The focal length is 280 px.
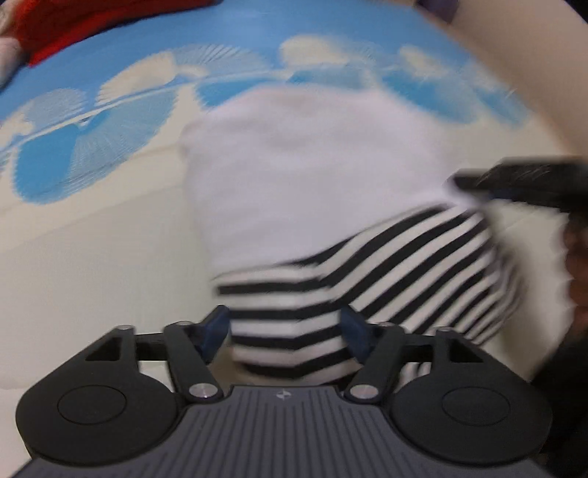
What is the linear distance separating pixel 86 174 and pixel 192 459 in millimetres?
320

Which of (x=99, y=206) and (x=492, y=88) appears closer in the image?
(x=99, y=206)

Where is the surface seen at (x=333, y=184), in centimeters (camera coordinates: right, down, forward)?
(3.3, -4.3, 18.7)

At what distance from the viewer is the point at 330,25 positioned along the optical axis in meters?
0.494

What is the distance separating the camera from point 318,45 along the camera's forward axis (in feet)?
1.404

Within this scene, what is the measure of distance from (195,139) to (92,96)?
1.023 feet

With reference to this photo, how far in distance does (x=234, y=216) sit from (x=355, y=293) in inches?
3.51

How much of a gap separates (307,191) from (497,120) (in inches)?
22.67

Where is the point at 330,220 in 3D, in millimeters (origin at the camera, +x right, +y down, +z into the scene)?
(28, -16, 174)

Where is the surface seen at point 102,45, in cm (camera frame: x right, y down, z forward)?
(-42.5, -46.2, 39.1)

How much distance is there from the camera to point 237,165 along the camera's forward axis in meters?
0.181

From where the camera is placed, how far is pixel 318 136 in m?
0.194

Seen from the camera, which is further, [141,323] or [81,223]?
[81,223]

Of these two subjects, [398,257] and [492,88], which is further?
[492,88]

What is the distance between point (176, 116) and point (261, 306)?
0.904ft

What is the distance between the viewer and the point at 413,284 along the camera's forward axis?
5.96 inches

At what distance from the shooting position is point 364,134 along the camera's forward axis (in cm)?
20.5

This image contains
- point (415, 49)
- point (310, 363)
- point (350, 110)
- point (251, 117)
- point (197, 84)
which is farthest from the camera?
point (415, 49)

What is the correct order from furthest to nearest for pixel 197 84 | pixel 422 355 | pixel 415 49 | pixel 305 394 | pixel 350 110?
pixel 415 49, pixel 197 84, pixel 350 110, pixel 422 355, pixel 305 394

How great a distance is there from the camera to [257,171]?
7.07 inches

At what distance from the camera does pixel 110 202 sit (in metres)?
0.234

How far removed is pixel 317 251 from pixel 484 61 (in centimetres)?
102.7

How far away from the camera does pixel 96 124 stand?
28.0cm
